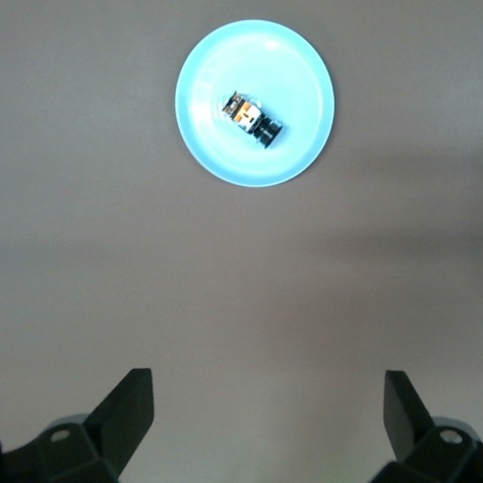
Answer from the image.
Query: Along the tool's pointing axis, how far past the tip is the light blue plate at x=259, y=58? Tell me briefly.
Result: Approx. 0.31 metres.
Query: what in-plane offset gets the end effector aligned with the light blue plate at x=259, y=58 in the wrist cam view
Tell me briefly.
Result: Move 0.03 metres to the left and 0.25 metres up.
